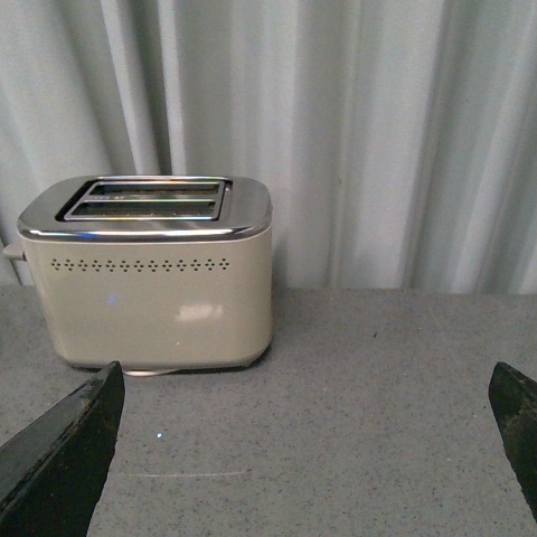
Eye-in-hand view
### Is the gripper opening of 10 centimeters wide enough to fit around the toaster?
No

### Determine whether the toaster must move left or right to become horizontally centred in the image.
right

